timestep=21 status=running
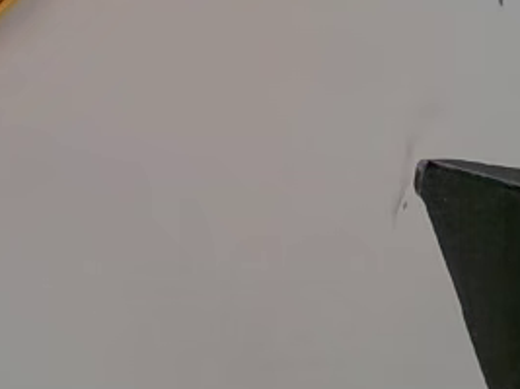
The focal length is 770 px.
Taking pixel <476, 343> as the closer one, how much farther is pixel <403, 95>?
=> 22.3 cm
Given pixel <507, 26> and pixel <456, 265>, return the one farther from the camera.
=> pixel <507, 26>
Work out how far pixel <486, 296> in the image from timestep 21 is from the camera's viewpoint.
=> 9.6 cm
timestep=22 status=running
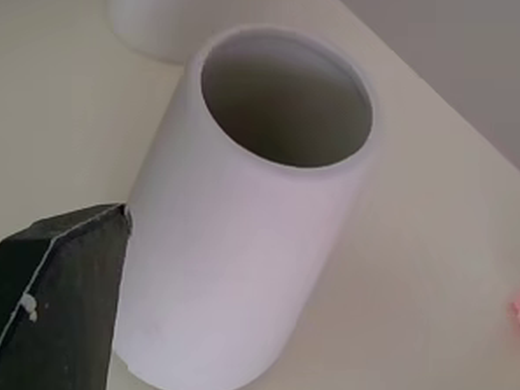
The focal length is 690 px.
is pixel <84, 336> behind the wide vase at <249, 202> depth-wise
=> no
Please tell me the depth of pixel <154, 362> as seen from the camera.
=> 26.9 cm
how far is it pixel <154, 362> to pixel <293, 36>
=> 13.7 cm
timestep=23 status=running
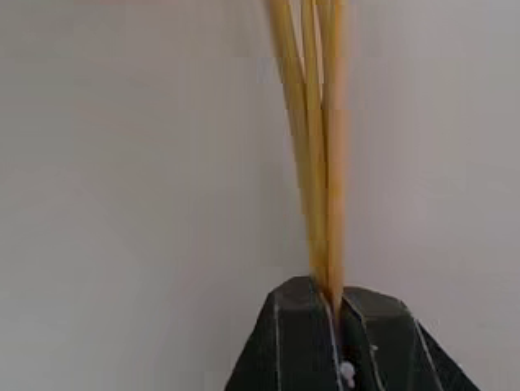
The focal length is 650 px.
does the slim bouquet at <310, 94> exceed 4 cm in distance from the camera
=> yes
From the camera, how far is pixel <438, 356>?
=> 7.1 cm
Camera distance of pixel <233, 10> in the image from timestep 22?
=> 36.7 cm
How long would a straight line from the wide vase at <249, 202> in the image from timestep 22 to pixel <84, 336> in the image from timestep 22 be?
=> 11.2 cm
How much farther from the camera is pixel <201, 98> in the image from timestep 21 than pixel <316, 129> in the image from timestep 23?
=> 19.5 cm
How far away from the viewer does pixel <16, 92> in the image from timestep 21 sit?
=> 25.3 cm
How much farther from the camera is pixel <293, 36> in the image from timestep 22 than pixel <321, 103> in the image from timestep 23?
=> 12.1 cm
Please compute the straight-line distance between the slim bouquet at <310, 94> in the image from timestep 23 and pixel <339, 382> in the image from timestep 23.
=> 3.9 cm
